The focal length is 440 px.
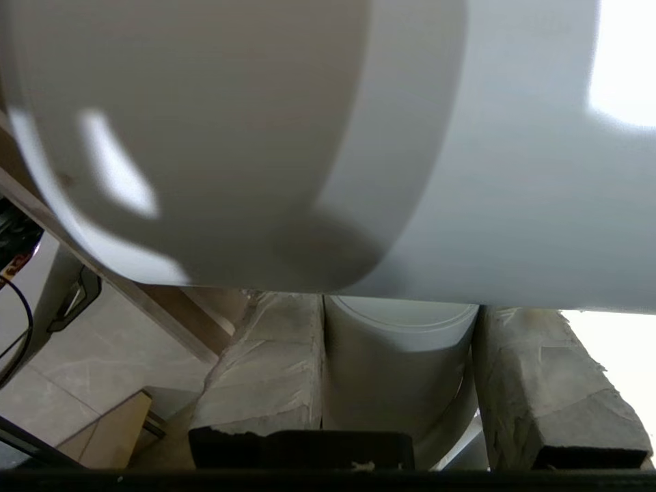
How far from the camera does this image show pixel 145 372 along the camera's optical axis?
1.261 metres

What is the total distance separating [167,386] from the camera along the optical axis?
1286 millimetres

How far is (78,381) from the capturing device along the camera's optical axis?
49.23 inches

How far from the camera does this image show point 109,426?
47.92 inches

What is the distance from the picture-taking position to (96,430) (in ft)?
4.110

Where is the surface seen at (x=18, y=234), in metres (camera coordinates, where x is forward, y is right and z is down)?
(0.886, -0.598, -0.022)

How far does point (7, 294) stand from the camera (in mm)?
899

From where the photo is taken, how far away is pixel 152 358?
124.6cm

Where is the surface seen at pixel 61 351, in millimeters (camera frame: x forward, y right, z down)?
(1214, -709, 282)

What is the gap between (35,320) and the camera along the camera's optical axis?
0.927m

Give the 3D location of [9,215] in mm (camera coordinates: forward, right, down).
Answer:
(858, -595, -57)

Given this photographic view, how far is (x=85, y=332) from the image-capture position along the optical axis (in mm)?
1201
